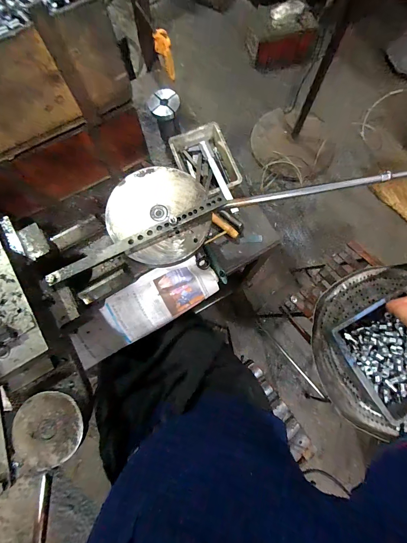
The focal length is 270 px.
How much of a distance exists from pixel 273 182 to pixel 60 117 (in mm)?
1169

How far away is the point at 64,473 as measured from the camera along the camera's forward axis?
1.157 m

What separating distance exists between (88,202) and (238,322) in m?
0.866

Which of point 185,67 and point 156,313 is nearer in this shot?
point 156,313

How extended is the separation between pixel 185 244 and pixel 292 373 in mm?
997

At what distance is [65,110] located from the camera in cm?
47.5

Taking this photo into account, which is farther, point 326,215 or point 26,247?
point 326,215

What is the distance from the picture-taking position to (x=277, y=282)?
135.8 centimetres

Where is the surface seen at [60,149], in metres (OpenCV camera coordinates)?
(-0.300, -0.255, 0.558)

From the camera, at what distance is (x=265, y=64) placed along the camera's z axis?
1.674 metres

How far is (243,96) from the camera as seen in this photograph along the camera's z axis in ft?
5.790

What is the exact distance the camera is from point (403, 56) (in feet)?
5.695

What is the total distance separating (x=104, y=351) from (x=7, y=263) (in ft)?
0.873

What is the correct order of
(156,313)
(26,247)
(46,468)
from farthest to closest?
(156,313) → (26,247) → (46,468)

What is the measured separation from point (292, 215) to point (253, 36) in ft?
3.765

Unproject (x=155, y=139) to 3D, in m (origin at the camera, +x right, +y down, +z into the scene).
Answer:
(-0.125, -0.346, 0.699)

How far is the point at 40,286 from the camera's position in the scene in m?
0.438

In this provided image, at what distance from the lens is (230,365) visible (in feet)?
1.812

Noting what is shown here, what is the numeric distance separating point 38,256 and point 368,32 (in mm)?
2517

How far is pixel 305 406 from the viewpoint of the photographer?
1.181 metres

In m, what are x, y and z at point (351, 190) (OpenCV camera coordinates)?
(0.770, -0.421, 1.388)

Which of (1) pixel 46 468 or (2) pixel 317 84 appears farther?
(2) pixel 317 84

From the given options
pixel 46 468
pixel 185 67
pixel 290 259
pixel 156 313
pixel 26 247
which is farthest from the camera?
pixel 185 67
